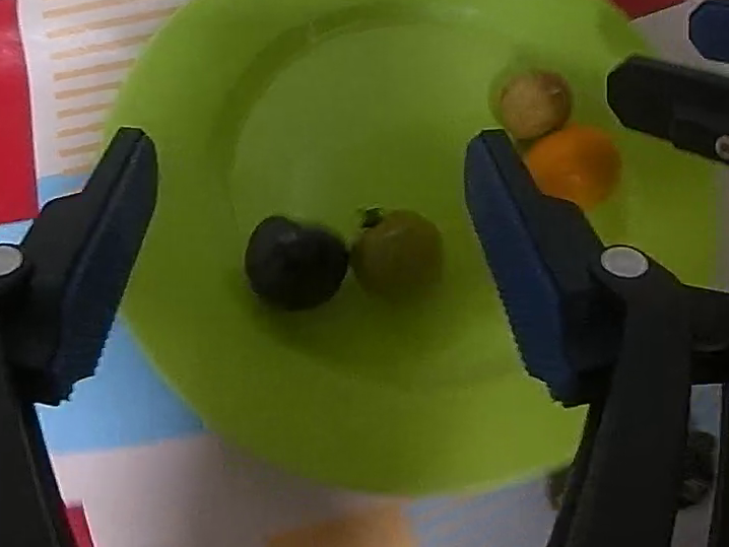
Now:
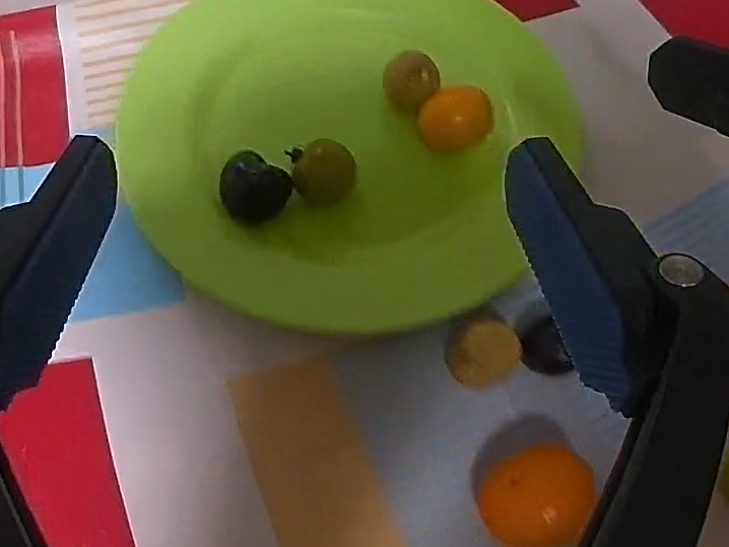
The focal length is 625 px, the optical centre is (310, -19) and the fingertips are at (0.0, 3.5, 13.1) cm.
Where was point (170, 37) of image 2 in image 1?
[171, 43]
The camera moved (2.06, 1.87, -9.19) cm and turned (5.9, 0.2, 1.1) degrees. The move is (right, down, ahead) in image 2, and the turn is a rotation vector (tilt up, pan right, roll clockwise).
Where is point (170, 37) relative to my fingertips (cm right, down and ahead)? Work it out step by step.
In image 1: (171, 43)
Lens distortion: small
Without the rotation = (171, 43) rotated by (-5.9, -0.2, -1.1) degrees = (168, 112)
Shift in y = 112 − 37 = 75 px
Pixels from centre = 112 − (-19) = 131 px
Depth = (focal length × move down − pixels from centre × move ahead) / shift = (625 × 1.87 − 131 × (-9.19)) / 75 = (1168.75 − (-1203.89)) / 75 = 2372.64 / 75 = 31.6 cm
Right of the camera ≈ -7.3 cm
Down from the camera ≈ 2.9 cm
Offset = (right, down, depth) − fingertips = (-7.3, 2.9, 31.6) − (0.0, 3.5, 13.1) = (-7.3, -0.6, 18.5) cm
Between the fingers? no
